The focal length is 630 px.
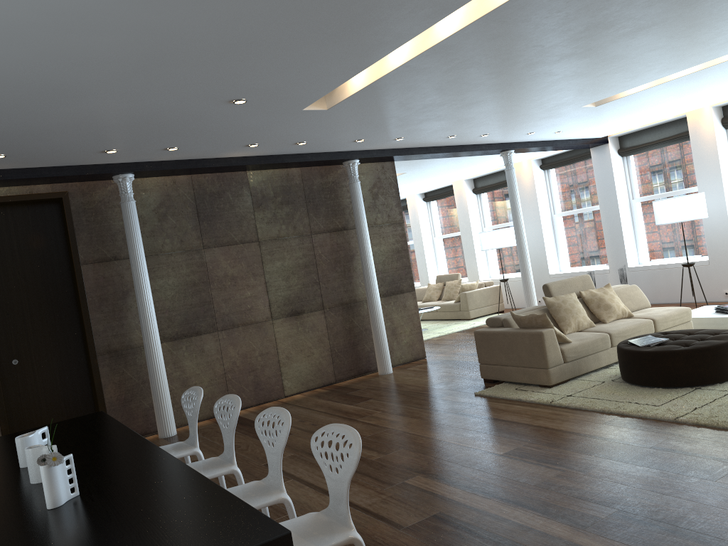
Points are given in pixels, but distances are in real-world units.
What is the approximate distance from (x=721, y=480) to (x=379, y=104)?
4.16m

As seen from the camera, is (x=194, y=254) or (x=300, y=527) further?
(x=194, y=254)

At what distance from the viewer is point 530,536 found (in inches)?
129

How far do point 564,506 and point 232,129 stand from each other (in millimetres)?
4382

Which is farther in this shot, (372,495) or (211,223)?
(211,223)

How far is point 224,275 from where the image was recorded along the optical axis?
7662mm

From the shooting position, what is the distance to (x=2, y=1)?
9.51ft

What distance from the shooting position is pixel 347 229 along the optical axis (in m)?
8.63

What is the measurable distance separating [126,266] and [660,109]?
24.6ft

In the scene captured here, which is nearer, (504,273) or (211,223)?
(211,223)

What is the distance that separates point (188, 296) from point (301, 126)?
2.48m

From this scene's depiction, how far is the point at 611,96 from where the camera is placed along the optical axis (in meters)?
7.47

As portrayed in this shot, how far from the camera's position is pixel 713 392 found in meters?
5.16

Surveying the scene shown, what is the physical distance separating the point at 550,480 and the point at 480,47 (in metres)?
3.13

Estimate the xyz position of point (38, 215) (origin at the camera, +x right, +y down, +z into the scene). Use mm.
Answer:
(-3537, -621, 6842)

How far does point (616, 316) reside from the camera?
23.9ft

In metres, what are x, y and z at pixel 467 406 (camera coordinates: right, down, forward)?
(1.00, 1.29, 6.09)

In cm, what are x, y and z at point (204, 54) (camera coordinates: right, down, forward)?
(-100, -138, 397)

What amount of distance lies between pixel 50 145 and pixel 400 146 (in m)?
4.48

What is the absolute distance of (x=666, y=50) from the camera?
5748 millimetres

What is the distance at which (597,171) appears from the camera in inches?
449

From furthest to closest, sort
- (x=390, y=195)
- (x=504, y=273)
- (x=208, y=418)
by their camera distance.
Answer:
(x=504, y=273) → (x=390, y=195) → (x=208, y=418)

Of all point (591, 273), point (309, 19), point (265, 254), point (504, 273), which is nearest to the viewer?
point (309, 19)
